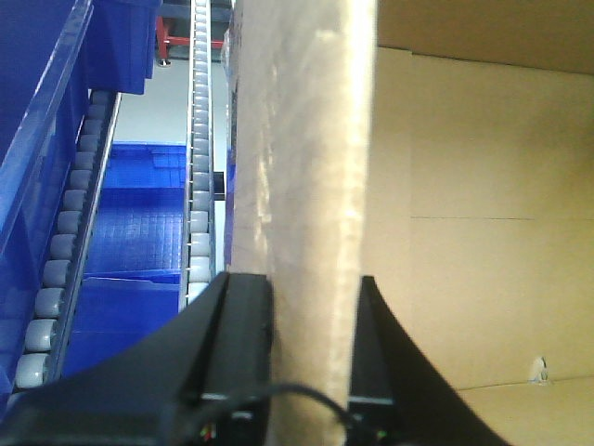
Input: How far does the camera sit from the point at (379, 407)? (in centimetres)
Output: about 7 cm
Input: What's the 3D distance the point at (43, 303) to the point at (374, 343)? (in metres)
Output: about 0.46 m
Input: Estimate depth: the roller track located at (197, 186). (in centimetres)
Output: about 63 cm
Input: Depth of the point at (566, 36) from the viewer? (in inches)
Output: about 13 in
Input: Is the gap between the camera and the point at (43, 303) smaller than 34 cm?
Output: no
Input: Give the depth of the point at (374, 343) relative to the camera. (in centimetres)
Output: about 9 cm
